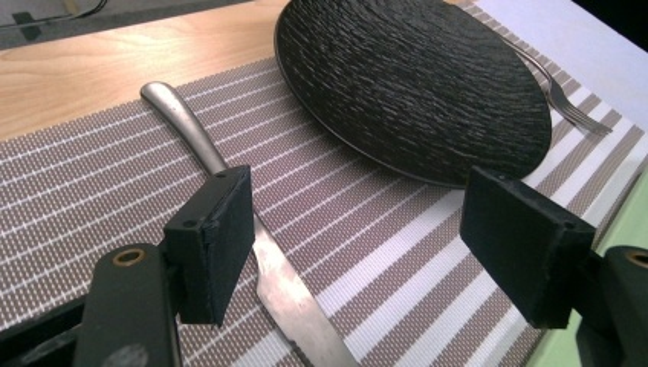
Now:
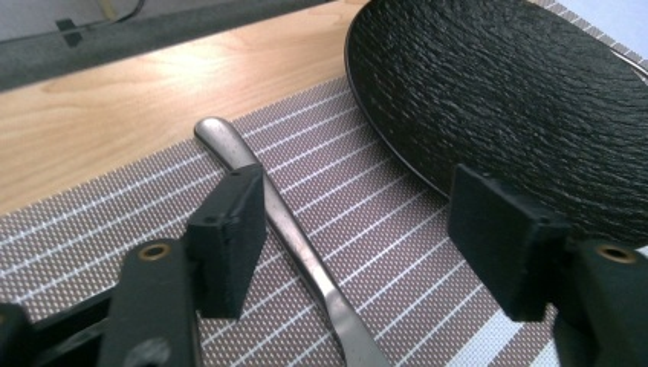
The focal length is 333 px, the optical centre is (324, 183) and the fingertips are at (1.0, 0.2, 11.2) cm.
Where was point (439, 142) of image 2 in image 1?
[352, 107]
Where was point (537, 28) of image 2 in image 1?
[448, 23]
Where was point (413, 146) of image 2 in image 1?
[328, 108]
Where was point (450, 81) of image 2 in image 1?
[369, 62]
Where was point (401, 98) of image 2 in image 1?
[322, 72]
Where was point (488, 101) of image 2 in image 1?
[400, 79]
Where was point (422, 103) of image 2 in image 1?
[342, 77]
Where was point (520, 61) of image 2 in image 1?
[432, 49]
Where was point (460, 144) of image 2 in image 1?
[371, 110]
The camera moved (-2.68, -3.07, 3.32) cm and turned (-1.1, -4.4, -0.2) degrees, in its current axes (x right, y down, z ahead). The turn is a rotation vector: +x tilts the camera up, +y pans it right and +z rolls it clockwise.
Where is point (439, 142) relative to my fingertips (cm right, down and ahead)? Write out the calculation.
Same point in image 1: (352, 107)
Lens distortion: small
With the camera's turn undone = (352, 107) rotated by (1.1, 4.4, 0.2) degrees = (378, 100)
Parallax in x = 378 - 439 = -61 px
Pixels from centre = 378 - 324 = 54 px
Depth = (focal length * move right - pixels from centre * move ahead) / parallax = (333 * (-2.68) - 54 * 3.32) / (-61) = (-892.44 - 179.28) / (-61) = -1071.72 / (-61) = 17.6 cm
Right of the camera = (x - centre x) * depth / focal length = (439 - 324) * 17.6 / 333 = 6.1 cm
Down from the camera = (y - centre y) * depth / focal length = (142 - 183) * 17.6 / 333 = -2.2 cm
Offset = (right, down, depth) - fingertips = (6.1, -2.2, 17.6) - (1.0, 0.2, 11.2) = (5.1, -2.4, 6.4) cm
Would closing now pinch that exact spot? no
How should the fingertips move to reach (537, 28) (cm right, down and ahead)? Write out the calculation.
Same point in image 1: (448, 23)
Lens distortion: small
With the camera's turn undone = (448, 23) rotated by (1.1, 4.4, 0.2) degrees = (480, 10)
Parallax in x = 480 - 537 = -57 px
Pixels from centre = 480 - 324 = 156 px
Depth = (focal length * move right - pixels from centre * move ahead) / parallax = (333 * (-2.68) - 156 * 3.32) / (-57) = (-892.44 - 517.92) / (-57) = -1410.36 / (-57) = 24.7 cm
Right of the camera: about 16.0 cm
Down from the camera: about -11.7 cm
Offset = (right, down, depth) - fingertips = (16.0, -11.7, 24.7) - (1.0, 0.2, 11.2) = (15.0, -11.9, 13.5) cm
Would closing now pinch that exact spot? no
